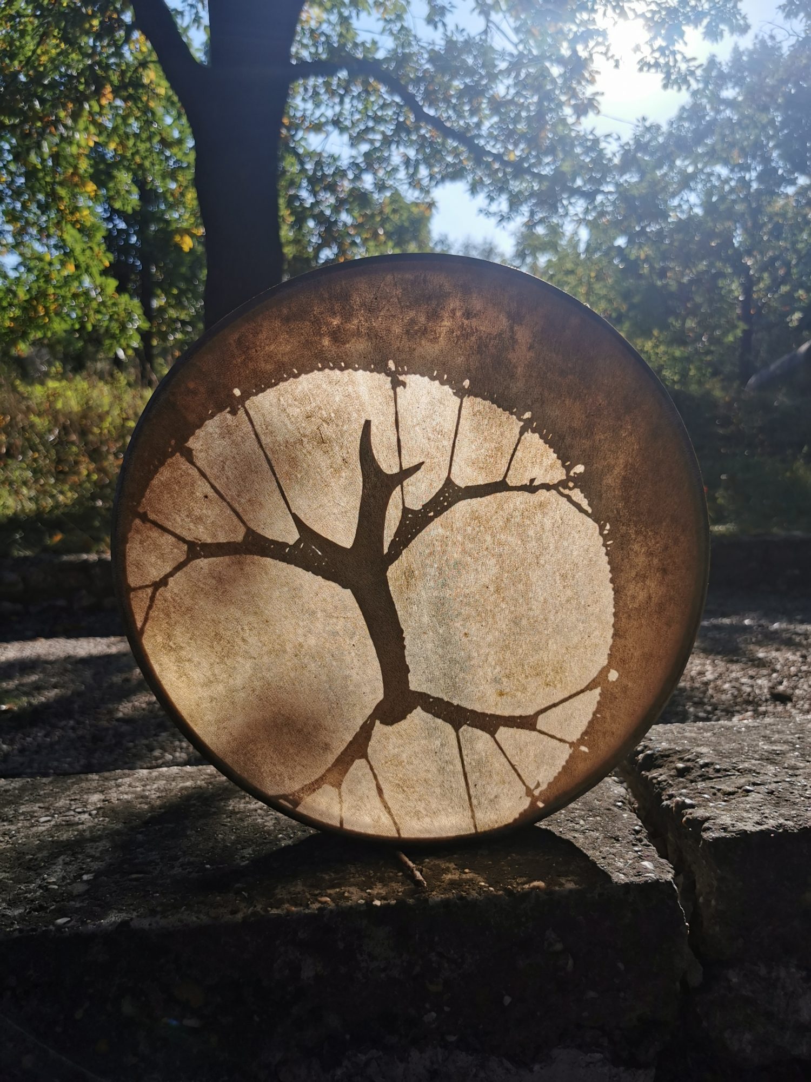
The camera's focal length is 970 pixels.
Which is nearer to the camera, would you say: the surface at (183, 628) or the tree branch at (407, 99)? surface at (183, 628)
Can you tell me which is farther away, the surface at (343, 415) or the surface at (213, 190)? surface at (213, 190)
Is the surface at (623, 533) in excess of 0.8 m from the lens? Answer yes or no. yes
